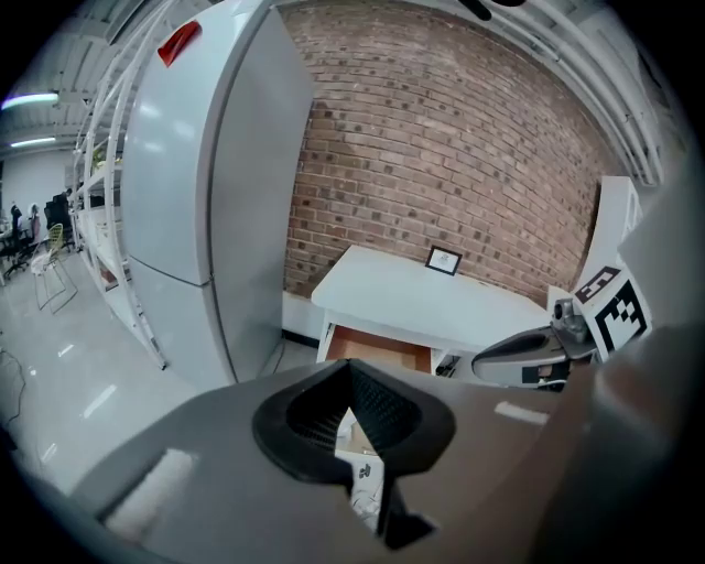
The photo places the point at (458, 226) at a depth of 76 cm.
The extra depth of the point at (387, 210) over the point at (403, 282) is 27 cm.
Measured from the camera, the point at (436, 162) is 66 cm away.
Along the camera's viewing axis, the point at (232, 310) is 50 cm out.
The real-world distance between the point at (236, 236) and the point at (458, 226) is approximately 98 cm.
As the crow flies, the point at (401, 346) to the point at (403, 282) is 21 cm.
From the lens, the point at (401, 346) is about 50 cm away.
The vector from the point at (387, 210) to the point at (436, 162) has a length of 36 cm.
